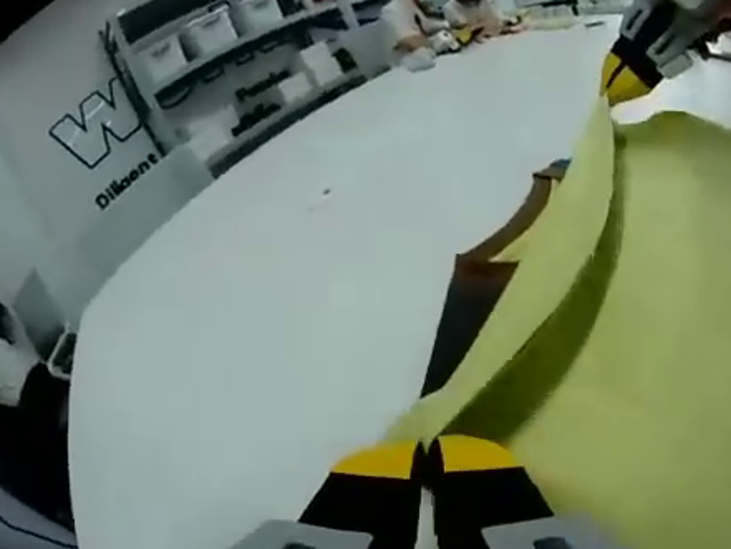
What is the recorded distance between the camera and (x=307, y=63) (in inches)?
82.64

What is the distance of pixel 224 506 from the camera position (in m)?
0.165

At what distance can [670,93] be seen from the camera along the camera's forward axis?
0.295 meters

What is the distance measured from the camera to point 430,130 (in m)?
0.452

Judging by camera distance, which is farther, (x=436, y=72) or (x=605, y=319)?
(x=436, y=72)

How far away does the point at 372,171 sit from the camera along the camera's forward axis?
41.9 centimetres

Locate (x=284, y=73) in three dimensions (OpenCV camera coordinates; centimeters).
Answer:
(-72.5, -165.0, 253.5)

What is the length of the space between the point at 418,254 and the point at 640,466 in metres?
0.204

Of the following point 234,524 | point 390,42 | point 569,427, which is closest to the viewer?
point 569,427

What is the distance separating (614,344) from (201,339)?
325 mm

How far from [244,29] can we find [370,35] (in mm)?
862

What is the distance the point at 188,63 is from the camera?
65.13 inches

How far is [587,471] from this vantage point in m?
0.093

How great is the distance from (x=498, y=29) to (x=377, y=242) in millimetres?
1384

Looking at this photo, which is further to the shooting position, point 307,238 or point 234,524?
point 307,238

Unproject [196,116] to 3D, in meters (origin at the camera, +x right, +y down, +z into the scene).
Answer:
(-1.267, -1.130, 2.172)

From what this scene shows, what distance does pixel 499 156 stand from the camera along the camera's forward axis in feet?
1.057

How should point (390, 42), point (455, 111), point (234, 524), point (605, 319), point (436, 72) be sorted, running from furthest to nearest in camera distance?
point (390, 42)
point (436, 72)
point (455, 111)
point (234, 524)
point (605, 319)

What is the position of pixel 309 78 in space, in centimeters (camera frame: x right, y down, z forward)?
(-43.5, -136.4, 218.4)

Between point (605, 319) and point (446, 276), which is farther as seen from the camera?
point (446, 276)

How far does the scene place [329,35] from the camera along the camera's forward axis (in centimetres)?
264.0

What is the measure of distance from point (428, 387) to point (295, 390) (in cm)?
8.8

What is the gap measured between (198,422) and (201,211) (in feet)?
1.822
